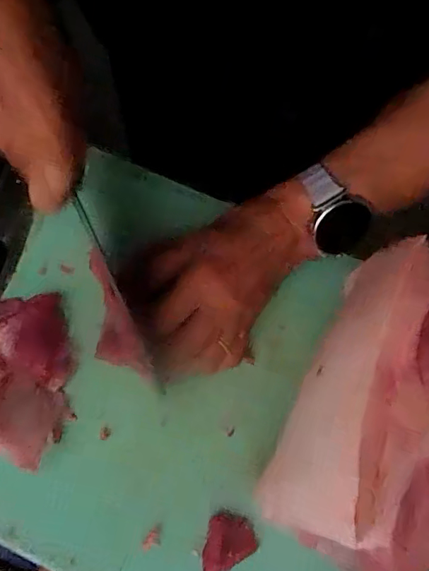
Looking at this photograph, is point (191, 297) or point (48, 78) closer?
point (48, 78)

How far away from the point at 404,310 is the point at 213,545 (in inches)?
7.57

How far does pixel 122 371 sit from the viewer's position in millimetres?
341

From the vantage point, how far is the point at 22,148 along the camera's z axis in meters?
0.261

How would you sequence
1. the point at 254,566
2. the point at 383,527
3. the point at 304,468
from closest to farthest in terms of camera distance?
the point at 383,527 → the point at 304,468 → the point at 254,566

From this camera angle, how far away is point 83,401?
331 millimetres

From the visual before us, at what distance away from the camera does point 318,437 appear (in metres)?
0.265

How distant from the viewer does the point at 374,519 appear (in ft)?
0.783

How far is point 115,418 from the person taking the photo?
0.330 metres

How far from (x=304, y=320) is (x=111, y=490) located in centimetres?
18.9

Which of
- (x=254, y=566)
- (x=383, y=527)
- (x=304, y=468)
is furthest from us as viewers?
(x=254, y=566)

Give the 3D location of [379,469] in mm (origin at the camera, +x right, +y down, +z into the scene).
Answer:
(87, 98, 243)

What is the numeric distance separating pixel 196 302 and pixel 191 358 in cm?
3.7

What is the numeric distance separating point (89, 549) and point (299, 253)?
24.8 centimetres

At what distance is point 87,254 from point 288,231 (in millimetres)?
155

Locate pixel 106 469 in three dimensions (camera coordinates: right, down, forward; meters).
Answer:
(-0.078, 0.132, 0.316)

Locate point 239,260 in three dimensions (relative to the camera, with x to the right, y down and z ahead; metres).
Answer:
(0.015, -0.015, 0.309)

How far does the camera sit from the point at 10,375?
0.305m

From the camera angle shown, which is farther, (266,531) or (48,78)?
(266,531)

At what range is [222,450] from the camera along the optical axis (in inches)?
12.86

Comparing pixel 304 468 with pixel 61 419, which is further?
pixel 61 419

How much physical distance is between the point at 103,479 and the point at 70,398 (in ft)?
0.208

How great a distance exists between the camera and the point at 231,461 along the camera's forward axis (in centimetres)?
32.4
